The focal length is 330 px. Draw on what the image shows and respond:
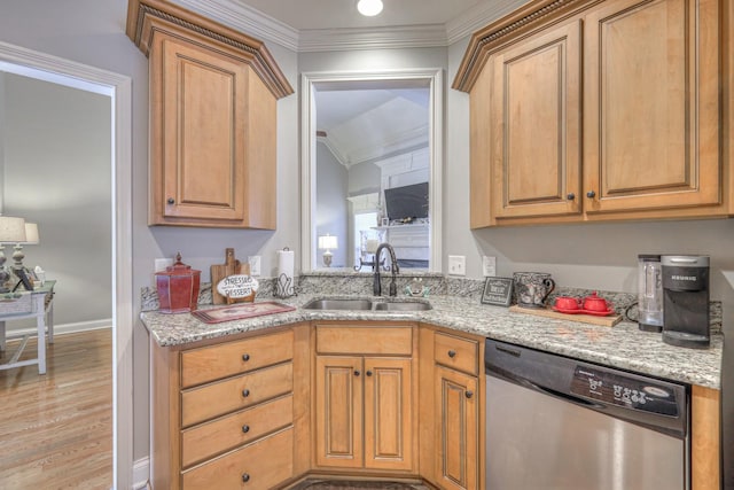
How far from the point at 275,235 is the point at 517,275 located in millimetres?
1552

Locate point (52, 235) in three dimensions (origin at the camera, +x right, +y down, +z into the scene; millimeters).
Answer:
(-4460, -130, 4680)

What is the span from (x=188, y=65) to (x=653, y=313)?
2408 mm

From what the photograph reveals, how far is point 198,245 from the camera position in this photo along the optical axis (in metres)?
1.95

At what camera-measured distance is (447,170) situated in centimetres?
229

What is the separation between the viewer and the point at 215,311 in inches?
67.4

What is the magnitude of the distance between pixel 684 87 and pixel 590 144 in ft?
1.06

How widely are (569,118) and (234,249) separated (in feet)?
6.37

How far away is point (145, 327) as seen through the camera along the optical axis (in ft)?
5.83

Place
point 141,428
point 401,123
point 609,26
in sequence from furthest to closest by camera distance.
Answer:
point 401,123 > point 141,428 > point 609,26

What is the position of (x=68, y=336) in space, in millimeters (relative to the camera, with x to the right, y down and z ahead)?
(-4109, 1262, 4543)

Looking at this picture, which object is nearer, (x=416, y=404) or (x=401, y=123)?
(x=416, y=404)

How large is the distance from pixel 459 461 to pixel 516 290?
0.92 metres

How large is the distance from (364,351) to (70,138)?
5745 mm

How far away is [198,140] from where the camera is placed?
1.70 metres

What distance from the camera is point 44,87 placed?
463cm

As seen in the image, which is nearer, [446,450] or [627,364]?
[627,364]

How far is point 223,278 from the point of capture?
197 centimetres

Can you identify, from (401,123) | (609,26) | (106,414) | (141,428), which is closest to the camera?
(609,26)

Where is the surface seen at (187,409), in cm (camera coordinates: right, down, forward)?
(-74, 67, 135)

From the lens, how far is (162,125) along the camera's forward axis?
5.27ft

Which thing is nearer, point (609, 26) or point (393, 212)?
point (609, 26)

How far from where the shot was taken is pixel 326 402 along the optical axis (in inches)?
68.2
